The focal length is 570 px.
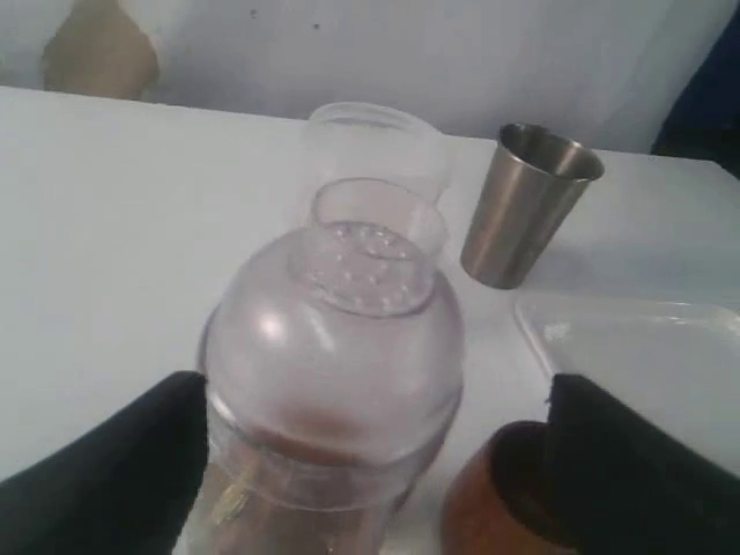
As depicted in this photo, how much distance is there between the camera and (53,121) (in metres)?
0.546

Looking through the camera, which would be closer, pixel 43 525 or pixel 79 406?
pixel 43 525

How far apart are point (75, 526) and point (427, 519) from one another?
0.908ft

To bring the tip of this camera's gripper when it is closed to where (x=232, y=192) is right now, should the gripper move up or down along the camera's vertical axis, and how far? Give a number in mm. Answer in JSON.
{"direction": "up", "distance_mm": 87}

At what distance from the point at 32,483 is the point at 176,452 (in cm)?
2.9

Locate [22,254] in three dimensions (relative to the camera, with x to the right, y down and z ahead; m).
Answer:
(-0.241, 0.002, 0.401)

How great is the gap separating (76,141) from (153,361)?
0.910ft

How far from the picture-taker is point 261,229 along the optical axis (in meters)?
0.488

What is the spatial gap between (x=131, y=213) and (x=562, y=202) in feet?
1.113

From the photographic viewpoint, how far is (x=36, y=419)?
309mm

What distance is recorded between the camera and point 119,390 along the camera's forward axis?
33.4 centimetres

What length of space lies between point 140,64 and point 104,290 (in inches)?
13.68

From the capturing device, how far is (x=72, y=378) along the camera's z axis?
33.3 cm

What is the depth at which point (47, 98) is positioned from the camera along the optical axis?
1.894 feet

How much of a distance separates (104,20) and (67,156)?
18.7 cm

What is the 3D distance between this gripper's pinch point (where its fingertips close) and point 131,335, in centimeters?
29.2

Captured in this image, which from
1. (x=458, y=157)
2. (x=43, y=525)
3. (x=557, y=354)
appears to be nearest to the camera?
(x=43, y=525)

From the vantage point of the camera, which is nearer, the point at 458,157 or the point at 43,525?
the point at 43,525

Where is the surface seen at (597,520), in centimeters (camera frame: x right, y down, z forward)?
(3.8, 4.5, 9.6)

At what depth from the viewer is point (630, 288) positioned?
54.5 centimetres

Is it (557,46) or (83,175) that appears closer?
(83,175)

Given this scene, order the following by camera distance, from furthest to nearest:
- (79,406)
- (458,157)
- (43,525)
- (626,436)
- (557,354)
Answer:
(458,157)
(557,354)
(79,406)
(626,436)
(43,525)

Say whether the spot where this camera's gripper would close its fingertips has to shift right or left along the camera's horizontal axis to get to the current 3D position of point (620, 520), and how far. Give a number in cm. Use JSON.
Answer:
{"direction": "right", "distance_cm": 3.7}

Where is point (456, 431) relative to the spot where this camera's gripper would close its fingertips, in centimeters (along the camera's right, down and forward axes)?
(5.4, 8.3, 24.5)

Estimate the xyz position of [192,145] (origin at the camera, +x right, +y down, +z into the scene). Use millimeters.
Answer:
(-177, -107, 574)

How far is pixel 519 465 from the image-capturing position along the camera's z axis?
0.922ft

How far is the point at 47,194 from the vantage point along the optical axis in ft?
1.505
